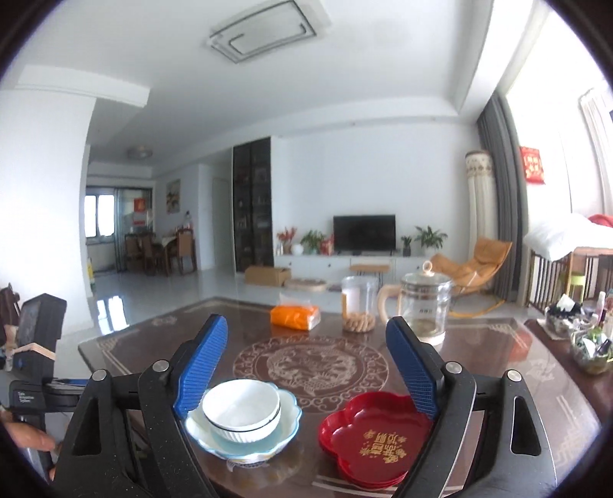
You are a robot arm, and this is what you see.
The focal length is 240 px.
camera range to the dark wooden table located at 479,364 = 39 centimeters
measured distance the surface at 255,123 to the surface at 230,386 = 409 centimeters
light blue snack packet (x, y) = Not visible
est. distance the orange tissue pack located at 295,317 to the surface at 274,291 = 242 centimeters
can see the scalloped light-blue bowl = Yes
